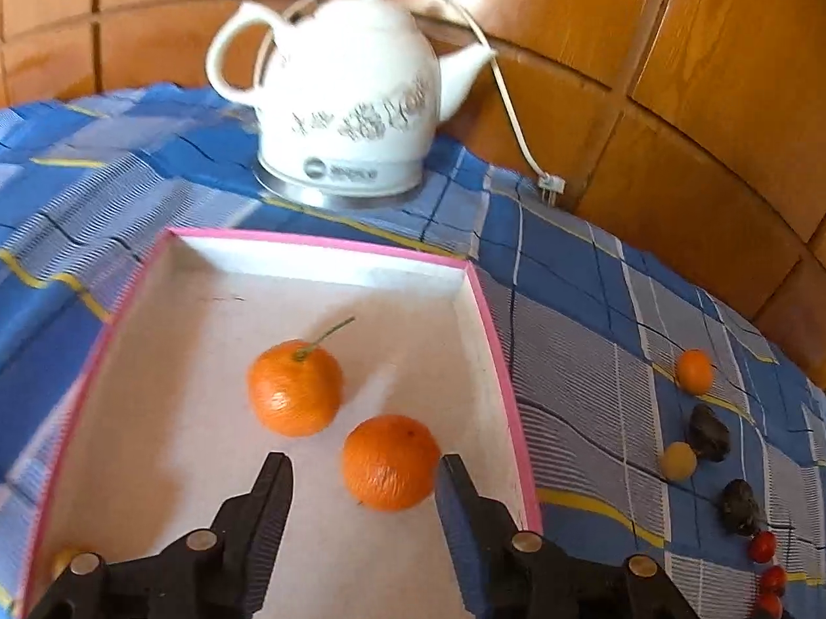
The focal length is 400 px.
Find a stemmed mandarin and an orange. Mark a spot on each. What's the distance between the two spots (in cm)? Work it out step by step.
Stemmed mandarin: pixel (295, 388), depth ≈ 15.7 cm
Orange: pixel (390, 462), depth ≈ 14.2 cm
Offset across the image ≈ 4.5 cm
Depth offset = 15.7 − 14.2 = 1.5 cm
Total distance = √(offset across the image² + depth offset²) = √(4.5² + 1.5²) = 4.7 cm
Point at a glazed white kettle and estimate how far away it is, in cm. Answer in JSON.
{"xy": [346, 104], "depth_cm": 24.1}
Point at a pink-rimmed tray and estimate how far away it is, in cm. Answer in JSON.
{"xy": [492, 350], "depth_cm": 19.6}
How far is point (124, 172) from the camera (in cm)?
27.5
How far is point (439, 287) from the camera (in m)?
0.244
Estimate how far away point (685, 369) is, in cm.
25.8
